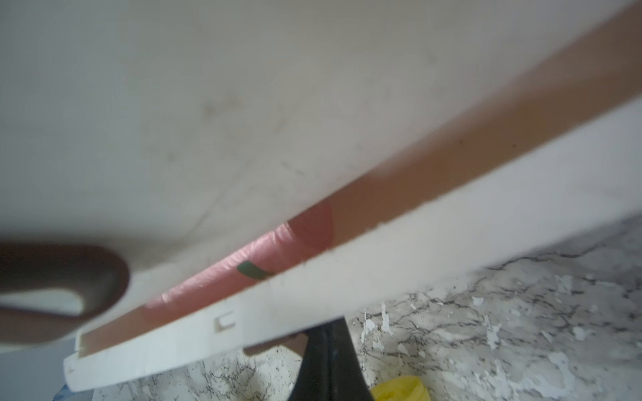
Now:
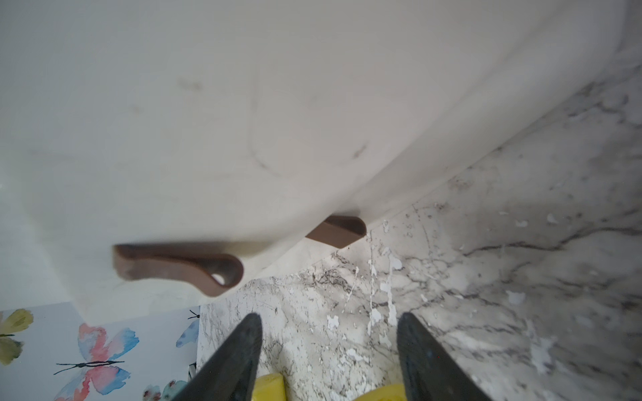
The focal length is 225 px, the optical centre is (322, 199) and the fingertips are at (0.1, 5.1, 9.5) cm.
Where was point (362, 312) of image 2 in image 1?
[356, 323]
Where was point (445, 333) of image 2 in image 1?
[430, 332]
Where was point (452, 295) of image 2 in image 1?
[435, 303]
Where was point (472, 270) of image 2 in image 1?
[449, 284]
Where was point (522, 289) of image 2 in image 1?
[481, 295]
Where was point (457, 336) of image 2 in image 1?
[439, 332]
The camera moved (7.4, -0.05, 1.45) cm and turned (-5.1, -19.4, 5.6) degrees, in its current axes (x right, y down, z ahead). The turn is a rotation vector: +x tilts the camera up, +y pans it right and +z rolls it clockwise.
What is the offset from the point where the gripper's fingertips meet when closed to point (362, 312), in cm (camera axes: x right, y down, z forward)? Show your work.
Match in image 1: (356, 323)
Lens distortion: small
With the camera's turn undone = (356, 323) rotated by (5.1, 19.4, -5.6) degrees = (450, 303)
Disparity in x = 450 − 362 = 88 px
Pixels from centre = 450 − 322 = 128 px
Depth = (focal length × move right − pixels from centre × move ahead) / disparity = (225 × 7.4 − 128 × 1.45) / 88 = (1665 − 185.6) / 88 = 1479.4 / 88 = 16.8 cm
Right of the camera ≈ 3.0 cm
Down from the camera ≈ 7.9 cm
Offset = (right, down, depth) − fingertips = (3.0, 7.9, 16.8) − (0.1, 5.1, 9.5) = (2.9, 2.8, 7.3) cm
Would the fingertips close on that exact spot? no
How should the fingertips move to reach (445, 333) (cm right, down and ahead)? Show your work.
Match in image 1: (430, 332)
Lens distortion: small
With the camera's turn undone = (430, 332) rotated by (5.1, 19.4, -5.6) degrees = (553, 321)
Disparity in x = 553 − 445 = 108 px
Pixels from centre = 553 − 322 = 231 px
Depth = (focal length × move right − pixels from centre × move ahead) / disparity = (225 × 7.4 − 231 × 1.45) / 108 = (1665 − 334.95) / 108 = 1330.05 / 108 = 12.3 cm
Right of the camera ≈ 6.8 cm
Down from the camera ≈ 6.9 cm
Offset = (right, down, depth) − fingertips = (6.8, 6.9, 12.3) − (0.1, 5.1, 9.5) = (6.7, 1.8, 2.8) cm
Would the fingertips close on that exact spot? no
